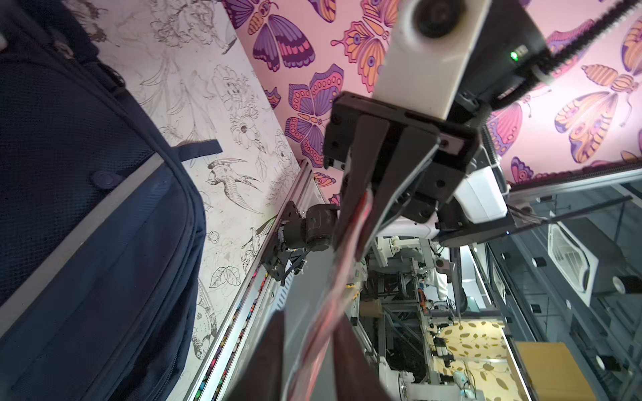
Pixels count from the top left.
In which direction and by how much should the end effector translate sideways to align with the dark strap near x=190, y=151 (centimetres)? Round it. Count right as positive. -19
In which direction and by how much should the end effector translate sideways to align with the bag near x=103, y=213 (centimetres)? Round it. Use signs: + is right. -15
Project the fingertip-to-bag vector onto the approach axis: how long is it (centimetres)? Round it. 8
What's the remaining forward stroke to the dark strap near x=190, y=151 (centimetres)? Round it. 30
